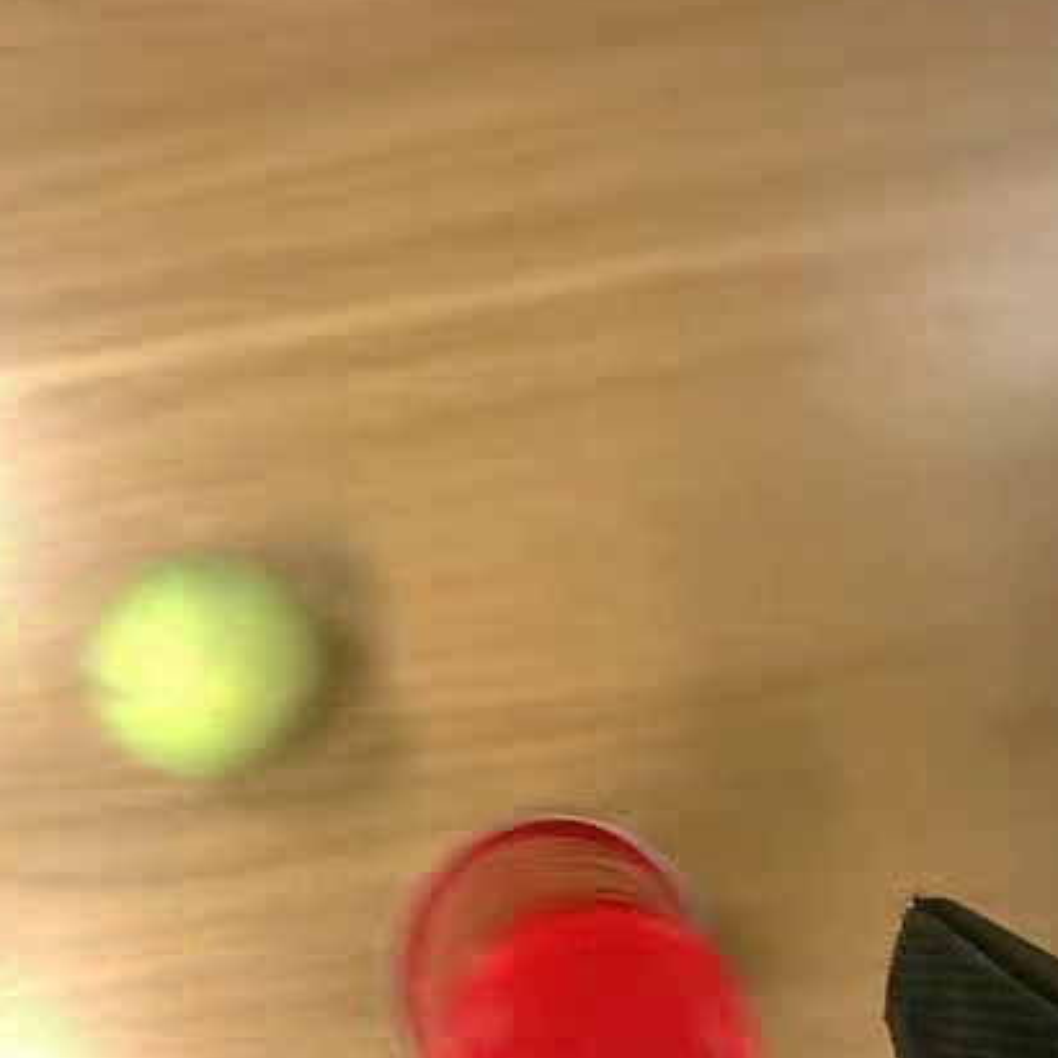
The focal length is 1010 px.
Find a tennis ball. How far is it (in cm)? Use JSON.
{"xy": [210, 667], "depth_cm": 26.8}
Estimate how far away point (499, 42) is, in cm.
37.9
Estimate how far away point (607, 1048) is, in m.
0.194
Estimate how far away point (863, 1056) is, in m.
0.296
